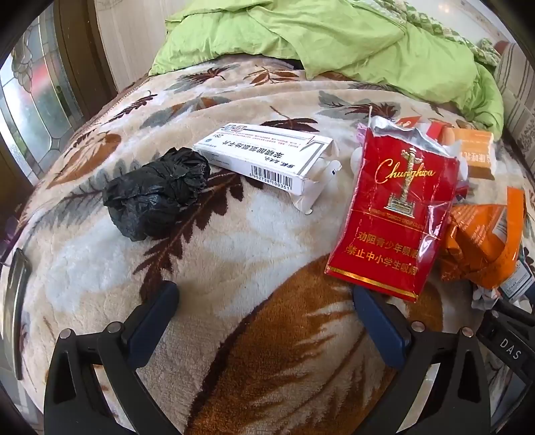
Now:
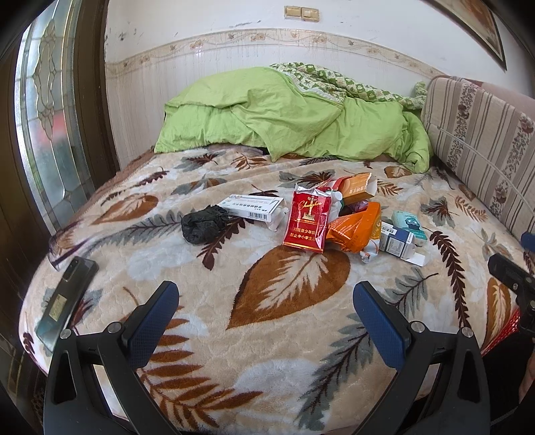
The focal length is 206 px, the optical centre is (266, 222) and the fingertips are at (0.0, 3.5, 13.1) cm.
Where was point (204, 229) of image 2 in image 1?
[138, 216]
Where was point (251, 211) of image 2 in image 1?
[259, 165]
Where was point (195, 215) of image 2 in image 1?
[127, 181]
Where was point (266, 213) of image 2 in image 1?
[291, 175]
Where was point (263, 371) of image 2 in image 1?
out of view
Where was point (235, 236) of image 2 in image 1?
[217, 223]
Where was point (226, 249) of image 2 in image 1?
[190, 263]
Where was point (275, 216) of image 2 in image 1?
[312, 181]
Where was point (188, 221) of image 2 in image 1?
[108, 199]
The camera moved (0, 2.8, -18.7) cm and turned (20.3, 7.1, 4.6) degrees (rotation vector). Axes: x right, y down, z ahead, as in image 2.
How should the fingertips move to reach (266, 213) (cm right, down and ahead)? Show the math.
In image 1: (291, 175)
Lens distortion: small
Corrected for the turn = (291, 175) rotated by (-20.3, -7.1, -4.6) degrees = (264, 248)
Disparity in y = 248 - 213 = 35 px
Pixels from centre = 248 - 222 = 26 px
Depth = (focal length × move down - pixels from centre × move ahead) / disparity = (206 × 2.8 - 26 × (-18.7)) / 35 = (576.8 - (-486.2)) / 35 = 1063 / 35 = 30.4 cm
Right of the camera = (x - centre x) × depth / focal length = (266 - 266) × 30.4 / 206 = 0.0 cm
Down from the camera = (y - centre y) × depth / focal length = (213 - 222) × 30.4 / 206 = -1.3 cm
Offset = (right, down, depth) - fingertips = (0.0, -1.3, 30.4) - (0.0, 3.5, 13.1) = (0.0, -4.8, 17.3) cm
Would the fingertips close on that exact spot? no
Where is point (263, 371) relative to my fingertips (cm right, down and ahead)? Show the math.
In image 1: out of view, so can't triangulate
Depth by eye ≈ 14.9 cm
Right of the camera ≈ -0.3 cm
Down from the camera ≈ 13.2 cm
Offset = (right, down, depth) - fingertips = (-0.3, 13.2, 14.9) - (0.0, 3.5, 13.1) = (-0.3, 9.7, 1.8) cm
Would the fingertips close on that exact spot? no
